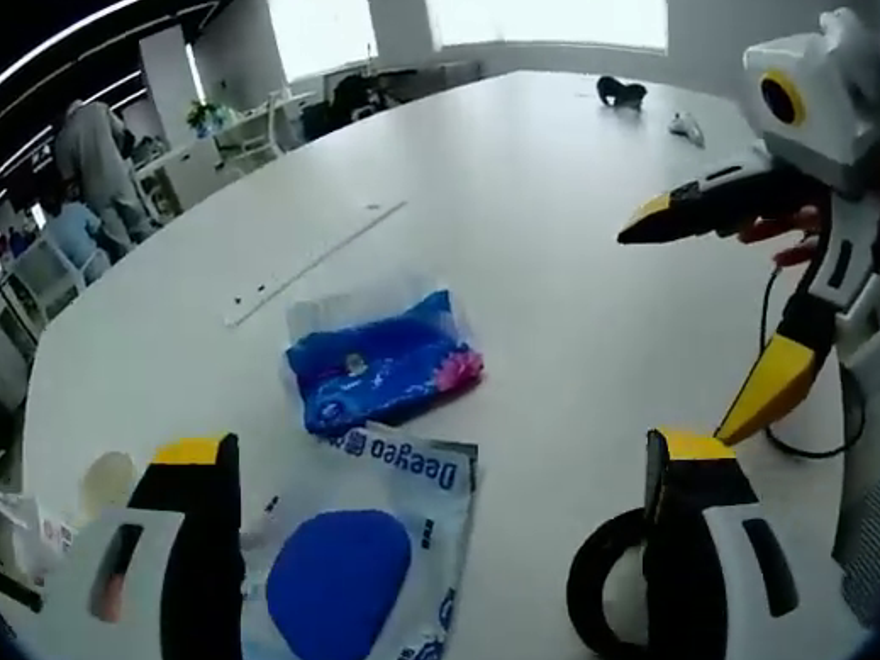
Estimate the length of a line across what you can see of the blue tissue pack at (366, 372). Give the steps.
Actual size ~ 12.5 cm
Endpoints: (300, 395), (462, 340)
Apparent size = sqrt((462 - 300)**2 + (395 - 340)**2) = 171 px
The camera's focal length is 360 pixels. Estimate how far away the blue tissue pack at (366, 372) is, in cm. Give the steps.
Depth = focal length * actual size / apparent size = 360 * 12.5 / 171 = 26.3 cm
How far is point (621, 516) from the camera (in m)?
0.15
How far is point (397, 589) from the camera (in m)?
0.14
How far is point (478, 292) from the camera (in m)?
0.33
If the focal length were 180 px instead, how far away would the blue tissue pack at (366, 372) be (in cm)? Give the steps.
Depth = focal length * actual size / apparent size = 180 * 12.5 / 171 = 13.2 cm
